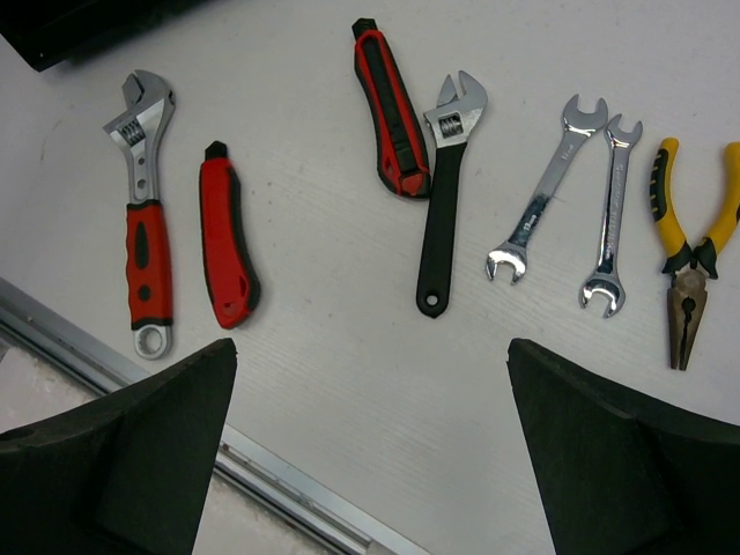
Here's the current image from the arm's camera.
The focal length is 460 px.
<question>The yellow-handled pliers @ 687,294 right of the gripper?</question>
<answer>Yes.</answer>
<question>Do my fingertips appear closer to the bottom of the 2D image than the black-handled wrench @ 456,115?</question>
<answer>Yes.</answer>
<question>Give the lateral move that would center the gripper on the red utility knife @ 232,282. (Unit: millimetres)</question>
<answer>Roughly 107 millimetres left for the red utility knife @ 232,282.</answer>
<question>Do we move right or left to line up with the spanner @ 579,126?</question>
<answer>The answer is right.</answer>
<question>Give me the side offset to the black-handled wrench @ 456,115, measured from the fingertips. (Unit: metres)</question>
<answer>Something like 0.066 metres right.</answer>
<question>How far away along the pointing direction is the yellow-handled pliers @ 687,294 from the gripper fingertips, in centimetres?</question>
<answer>Approximately 11.2 centimetres.</answer>
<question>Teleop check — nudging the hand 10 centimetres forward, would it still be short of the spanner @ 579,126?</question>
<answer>Yes.</answer>
